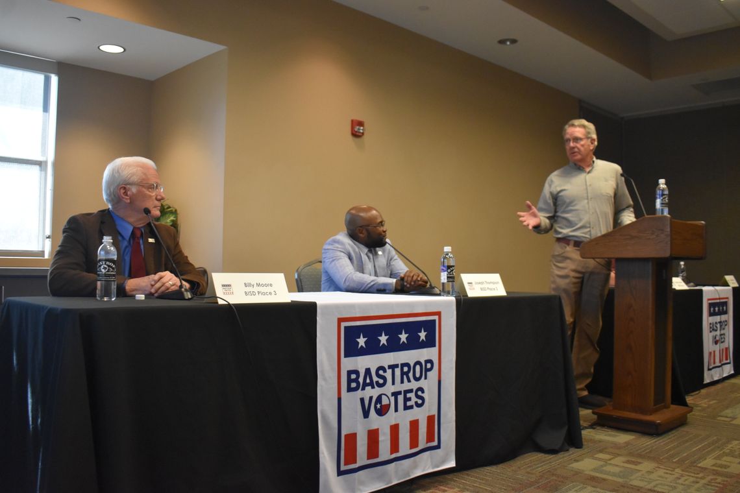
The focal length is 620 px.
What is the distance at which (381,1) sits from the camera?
4496 mm

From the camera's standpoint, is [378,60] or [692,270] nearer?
[378,60]

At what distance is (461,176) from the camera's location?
559 cm

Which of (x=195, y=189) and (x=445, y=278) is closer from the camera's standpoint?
(x=445, y=278)

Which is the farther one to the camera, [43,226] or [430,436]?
[43,226]

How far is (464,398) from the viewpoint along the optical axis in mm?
2289

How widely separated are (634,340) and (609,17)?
3.93 m

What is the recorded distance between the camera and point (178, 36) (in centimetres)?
393

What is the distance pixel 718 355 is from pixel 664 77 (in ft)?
10.7

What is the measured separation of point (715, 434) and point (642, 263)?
0.88 meters

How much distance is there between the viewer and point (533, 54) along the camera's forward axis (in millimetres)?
5629

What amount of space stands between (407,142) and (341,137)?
2.31 ft

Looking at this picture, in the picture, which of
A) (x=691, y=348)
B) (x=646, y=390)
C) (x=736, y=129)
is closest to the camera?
(x=646, y=390)

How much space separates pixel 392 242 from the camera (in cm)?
489

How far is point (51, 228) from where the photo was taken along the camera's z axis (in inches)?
175

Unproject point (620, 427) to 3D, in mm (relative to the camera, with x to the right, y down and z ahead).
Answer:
(1207, 873, 3004)

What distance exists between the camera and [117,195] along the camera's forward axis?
2.36 meters

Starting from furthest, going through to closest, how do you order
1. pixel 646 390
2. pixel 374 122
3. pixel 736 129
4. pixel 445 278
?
pixel 736 129 > pixel 374 122 > pixel 646 390 > pixel 445 278

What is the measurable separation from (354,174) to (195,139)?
117cm

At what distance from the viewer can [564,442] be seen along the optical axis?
8.69 ft

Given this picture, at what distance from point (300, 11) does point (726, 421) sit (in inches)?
143

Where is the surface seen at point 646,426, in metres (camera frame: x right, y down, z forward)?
(1.30, 0.85, 2.93)

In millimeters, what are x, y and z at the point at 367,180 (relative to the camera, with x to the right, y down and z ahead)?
(-22, -505, 4789)
